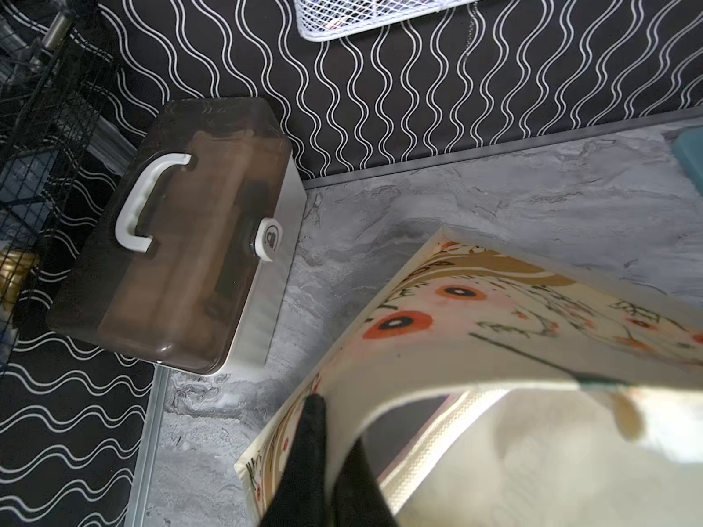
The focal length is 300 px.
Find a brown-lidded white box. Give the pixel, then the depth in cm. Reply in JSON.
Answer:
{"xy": [190, 229], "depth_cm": 31.8}

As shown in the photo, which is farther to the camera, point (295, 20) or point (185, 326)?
point (295, 20)

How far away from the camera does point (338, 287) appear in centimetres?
48.8

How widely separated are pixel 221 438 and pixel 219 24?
53.2 centimetres

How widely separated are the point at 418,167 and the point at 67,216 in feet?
1.875

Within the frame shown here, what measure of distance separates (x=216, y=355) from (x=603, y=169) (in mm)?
625

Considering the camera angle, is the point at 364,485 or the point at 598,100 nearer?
the point at 364,485

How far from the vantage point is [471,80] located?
0.448 m

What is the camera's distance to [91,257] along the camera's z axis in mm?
317

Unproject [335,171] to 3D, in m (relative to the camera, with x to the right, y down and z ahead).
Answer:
(-0.034, -0.177, 0.589)

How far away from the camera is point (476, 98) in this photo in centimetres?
47.6

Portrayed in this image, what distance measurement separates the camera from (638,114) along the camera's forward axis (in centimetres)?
53.3

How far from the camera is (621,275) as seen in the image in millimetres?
433

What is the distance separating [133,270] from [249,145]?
0.187 metres

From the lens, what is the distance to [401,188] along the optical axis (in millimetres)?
542

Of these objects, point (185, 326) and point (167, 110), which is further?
point (167, 110)

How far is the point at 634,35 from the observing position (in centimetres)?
41.7

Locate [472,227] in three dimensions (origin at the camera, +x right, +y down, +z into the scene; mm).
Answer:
(195, -57, 493)
